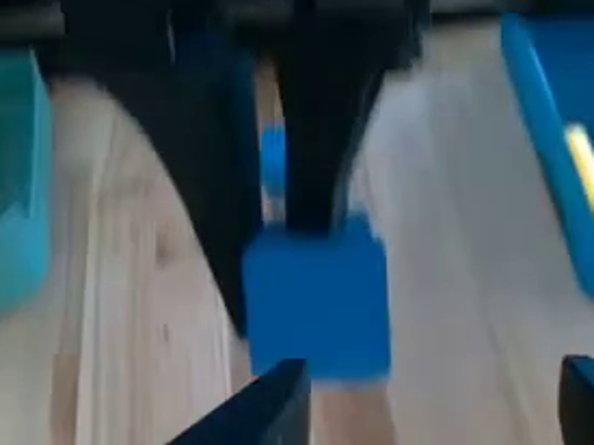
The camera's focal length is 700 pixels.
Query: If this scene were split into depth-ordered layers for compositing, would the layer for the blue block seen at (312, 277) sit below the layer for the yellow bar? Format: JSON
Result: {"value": "no"}
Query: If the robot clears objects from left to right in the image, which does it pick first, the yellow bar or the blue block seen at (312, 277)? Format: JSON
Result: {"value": "the blue block"}
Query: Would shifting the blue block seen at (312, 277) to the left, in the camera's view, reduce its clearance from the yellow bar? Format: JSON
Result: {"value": "no"}
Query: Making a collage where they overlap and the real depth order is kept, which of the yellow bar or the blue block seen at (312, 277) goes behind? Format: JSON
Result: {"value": "the yellow bar"}
